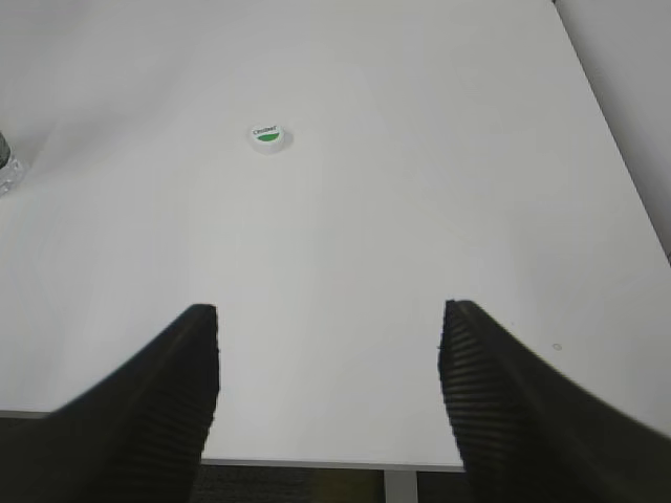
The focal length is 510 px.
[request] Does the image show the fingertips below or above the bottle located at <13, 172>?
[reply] below
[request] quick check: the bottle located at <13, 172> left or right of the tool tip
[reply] left
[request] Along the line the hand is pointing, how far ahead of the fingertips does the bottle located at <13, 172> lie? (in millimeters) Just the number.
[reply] 323
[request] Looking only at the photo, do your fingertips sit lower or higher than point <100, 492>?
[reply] higher
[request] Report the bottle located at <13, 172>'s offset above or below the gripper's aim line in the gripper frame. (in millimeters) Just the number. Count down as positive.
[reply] 61
